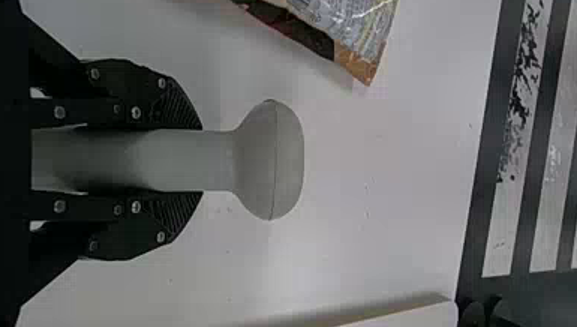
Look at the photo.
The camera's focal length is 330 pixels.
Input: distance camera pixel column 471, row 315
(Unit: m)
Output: 1.93 m
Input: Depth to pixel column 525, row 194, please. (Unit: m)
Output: 2.27 m
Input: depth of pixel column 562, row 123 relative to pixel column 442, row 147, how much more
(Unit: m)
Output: 2.12 m
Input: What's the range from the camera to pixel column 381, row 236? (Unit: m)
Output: 0.38 m
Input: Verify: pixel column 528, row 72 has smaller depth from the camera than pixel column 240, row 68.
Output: no
